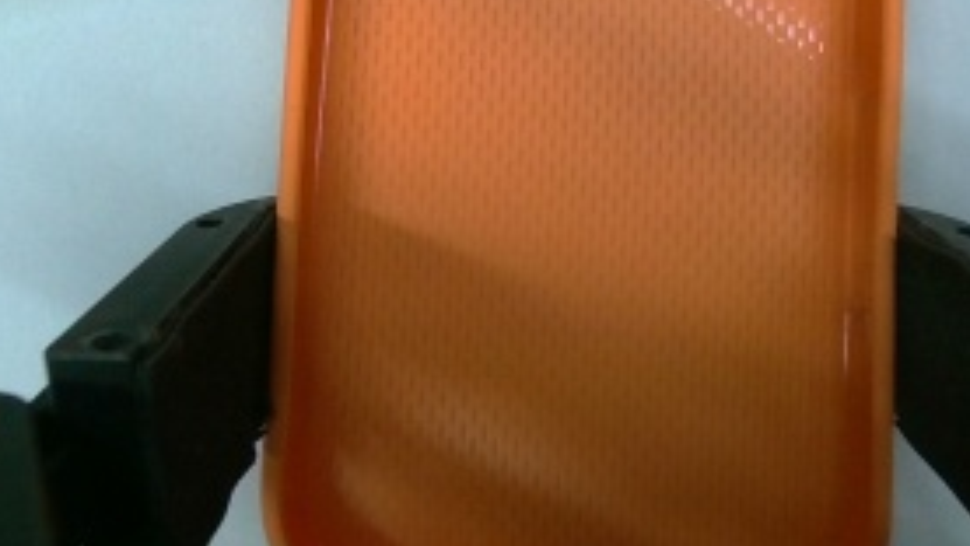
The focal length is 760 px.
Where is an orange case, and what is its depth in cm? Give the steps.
Location: (579, 428)
Opposite edges: (281, 176), (890, 191)
Size in the image = sqrt((890 - 281)**2 + (191 - 176)**2) = 609 px
Physical size ~ 6.6 cm
Depth = focal length * physical size / size in the image = 760 * 6.6 / 609 = 8.2 cm
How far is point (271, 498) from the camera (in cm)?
7.9
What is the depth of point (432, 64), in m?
0.086
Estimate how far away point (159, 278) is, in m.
0.069
